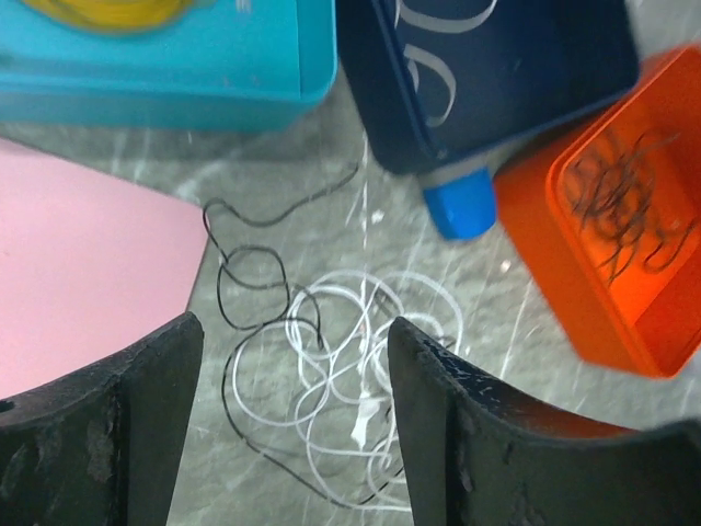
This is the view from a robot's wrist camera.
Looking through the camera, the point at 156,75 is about 24.7 cm away.
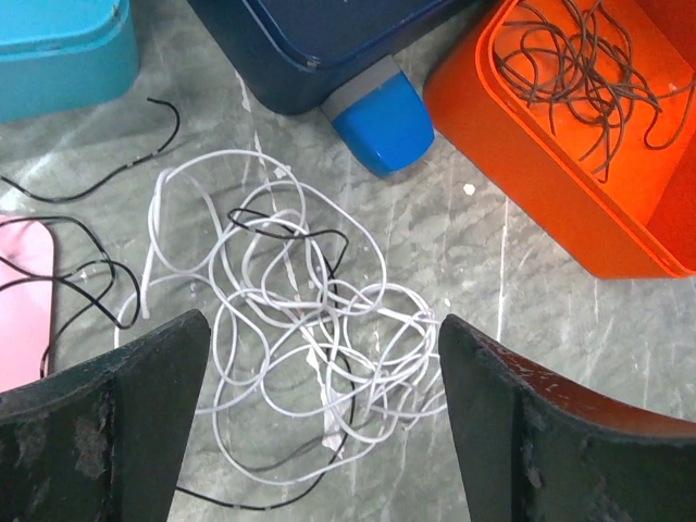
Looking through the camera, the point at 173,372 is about 11.6 cm away.
